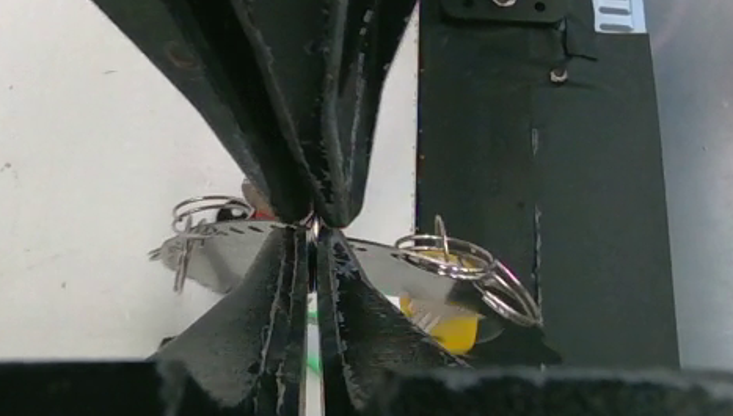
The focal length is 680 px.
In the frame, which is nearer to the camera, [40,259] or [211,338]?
[211,338]

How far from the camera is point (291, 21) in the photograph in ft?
0.281

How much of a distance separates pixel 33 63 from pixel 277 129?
30.3 centimetres

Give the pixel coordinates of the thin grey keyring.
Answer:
(220,247)

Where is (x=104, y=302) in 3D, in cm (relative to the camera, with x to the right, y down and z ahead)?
(-12.9, 4.6, 32.9)

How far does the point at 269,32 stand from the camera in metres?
0.088

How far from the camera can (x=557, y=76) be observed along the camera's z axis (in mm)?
372

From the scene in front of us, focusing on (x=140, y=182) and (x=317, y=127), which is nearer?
(x=317, y=127)

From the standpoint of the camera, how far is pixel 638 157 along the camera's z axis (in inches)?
14.41

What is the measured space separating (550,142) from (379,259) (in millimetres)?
233

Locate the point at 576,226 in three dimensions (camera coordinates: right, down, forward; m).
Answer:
(0.106, 0.009, 0.355)

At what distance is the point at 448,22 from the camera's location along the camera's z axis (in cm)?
37.8

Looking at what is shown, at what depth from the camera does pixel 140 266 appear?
335mm

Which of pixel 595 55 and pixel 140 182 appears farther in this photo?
pixel 595 55

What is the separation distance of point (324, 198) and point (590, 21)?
0.306 metres

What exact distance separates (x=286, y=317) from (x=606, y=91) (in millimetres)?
322

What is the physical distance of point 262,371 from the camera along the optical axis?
2.90 inches

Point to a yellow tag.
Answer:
(448,325)

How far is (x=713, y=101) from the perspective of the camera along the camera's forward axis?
379 mm

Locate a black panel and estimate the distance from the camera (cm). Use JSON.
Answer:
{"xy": [534, 138], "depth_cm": 36.5}
